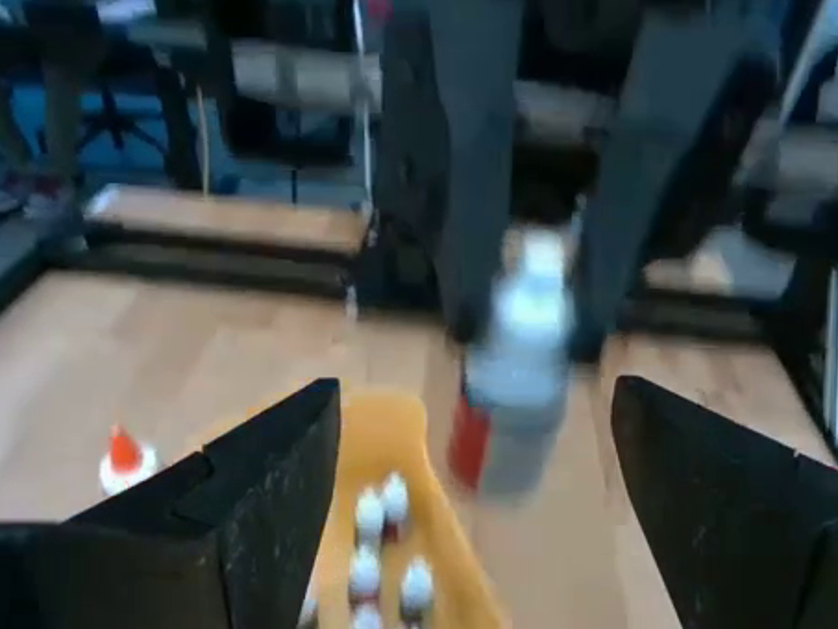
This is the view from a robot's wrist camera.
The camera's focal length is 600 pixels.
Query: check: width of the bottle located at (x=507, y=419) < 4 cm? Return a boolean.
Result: True
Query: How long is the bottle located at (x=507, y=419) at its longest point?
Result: Around 4.6 cm
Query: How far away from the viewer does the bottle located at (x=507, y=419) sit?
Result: Around 9.2 cm
